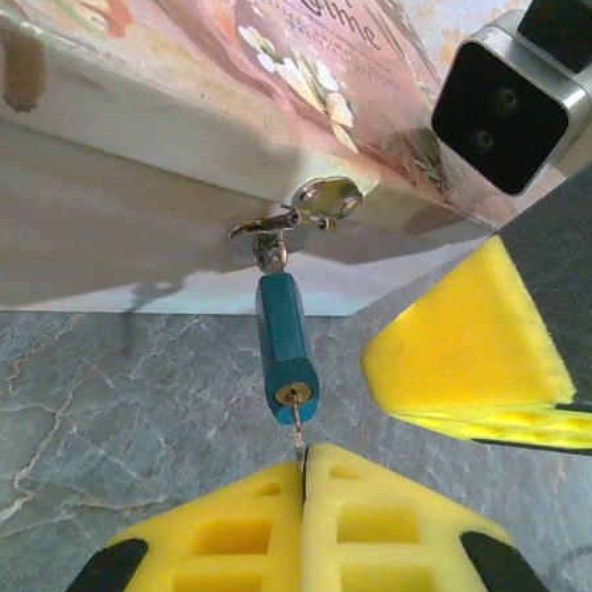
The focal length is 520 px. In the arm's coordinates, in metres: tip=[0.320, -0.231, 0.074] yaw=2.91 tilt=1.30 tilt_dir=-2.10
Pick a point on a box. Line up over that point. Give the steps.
Box: at (148, 228)
Going straight down, the gripper lands at: (122, 541)
Error right in the picture ~ -0.035 m (measured parallel to the ground, though from here the point appears right of the landing spot)
Error up in the picture ~ 0.048 m
Picture right, in the arm's axes = (cos(yaw), sin(yaw)) = (cos(2.91), sin(2.91)) = (-0.973, 0.230)
Picture up, in the arm's axes = (-sin(yaw), cos(yaw)) = (-0.230, -0.973)
Move = error right * picture right + error up * picture up = -0.035 * (-0.973, 0.230) + 0.048 * (-0.230, -0.973) = (0.023, -0.055) m
Target = tip + move = (0.320, -0.231) + (0.023, -0.055) = (0.343, -0.286) m
Distance to move = sqrt(0.023**2 + (-0.055)**2) = 0.060 m
Lined up already (within 0.02 m)? 0.060 >= 0.02, so no
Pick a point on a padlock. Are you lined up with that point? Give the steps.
Padlock: at (281, 342)
Going straight down, the gripper lands at: (122, 541)
Error right in the picture ~ -0.009 m (measured parallel to the ground, though from here the point appears right of the landing spot)
Error up in the picture ~ 0.024 m
Picture right, in the arm's axes = (cos(yaw), sin(yaw)) = (cos(2.91), sin(2.91)) = (-0.973, 0.230)
Picture up, in the arm's axes = (-sin(yaw), cos(yaw)) = (-0.230, -0.973)
Move = error right * picture right + error up * picture up = -0.009 * (-0.973, 0.230) + 0.024 * (-0.230, -0.973) = (0.003, -0.025) m
Target = tip + move = (0.320, -0.231) + (0.003, -0.025) = (0.323, -0.256) m
Distance to move = sqrt(0.003**2 + (-0.025)**2) = 0.025 m
Lined up (within 0.02 m)? 0.025 >= 0.02, so no
